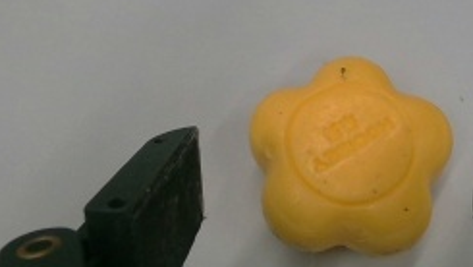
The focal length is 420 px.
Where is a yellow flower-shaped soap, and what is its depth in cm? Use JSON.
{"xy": [350, 140], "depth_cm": 12.4}
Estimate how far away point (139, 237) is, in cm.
6.9
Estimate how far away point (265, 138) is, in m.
0.129
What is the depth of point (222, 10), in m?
0.187
